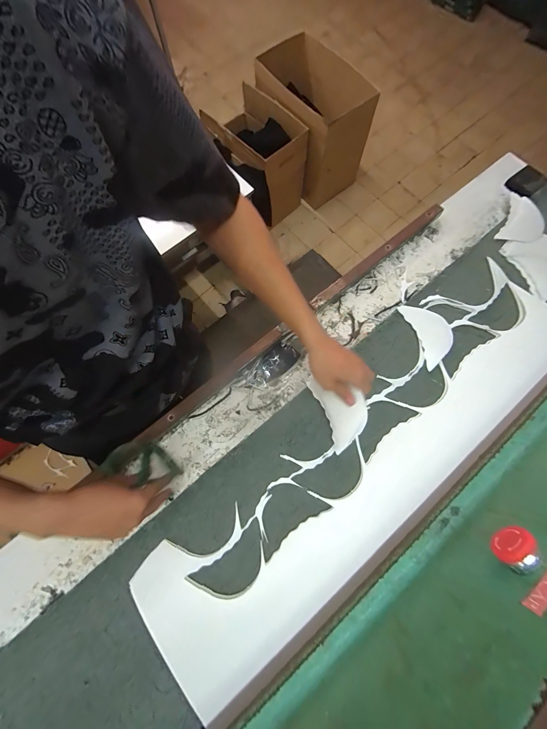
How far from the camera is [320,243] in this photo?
6.156ft

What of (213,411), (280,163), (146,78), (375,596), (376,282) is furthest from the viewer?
(280,163)

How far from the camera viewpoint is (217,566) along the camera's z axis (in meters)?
0.47

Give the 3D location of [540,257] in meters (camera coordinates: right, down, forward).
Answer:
(0.555, -0.222, 0.593)

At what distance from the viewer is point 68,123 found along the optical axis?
167 mm

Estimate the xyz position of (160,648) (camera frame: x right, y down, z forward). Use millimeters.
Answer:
(-171, 432, 437)

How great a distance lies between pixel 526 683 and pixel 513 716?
0.076 feet

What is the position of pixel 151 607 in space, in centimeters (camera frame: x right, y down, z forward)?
(-19.4, 38.5, 45.7)

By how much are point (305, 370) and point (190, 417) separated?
0.24 metres

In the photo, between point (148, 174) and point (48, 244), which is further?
point (148, 174)

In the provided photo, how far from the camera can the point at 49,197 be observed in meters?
0.18

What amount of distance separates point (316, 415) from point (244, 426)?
14.0 cm

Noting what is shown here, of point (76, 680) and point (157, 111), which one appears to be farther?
point (76, 680)

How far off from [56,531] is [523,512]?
54.6 cm

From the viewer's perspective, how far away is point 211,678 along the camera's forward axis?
17.56 inches

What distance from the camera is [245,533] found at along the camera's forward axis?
1.617 ft

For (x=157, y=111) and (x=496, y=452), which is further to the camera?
(x=496, y=452)

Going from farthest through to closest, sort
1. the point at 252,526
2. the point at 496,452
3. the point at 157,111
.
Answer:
1. the point at 252,526
2. the point at 496,452
3. the point at 157,111

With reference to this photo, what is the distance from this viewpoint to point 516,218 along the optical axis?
2.091 ft

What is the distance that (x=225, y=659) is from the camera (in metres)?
0.46

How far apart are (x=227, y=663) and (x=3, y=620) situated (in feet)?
1.23

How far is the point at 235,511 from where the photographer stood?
495mm

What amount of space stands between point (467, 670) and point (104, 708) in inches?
20.51
